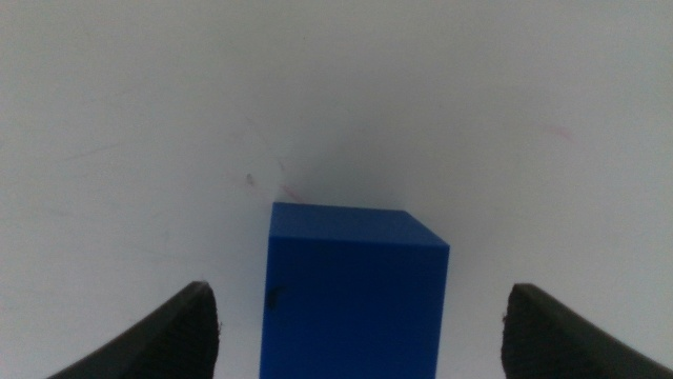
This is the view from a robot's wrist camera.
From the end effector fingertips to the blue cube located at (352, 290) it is 1.0 cm.
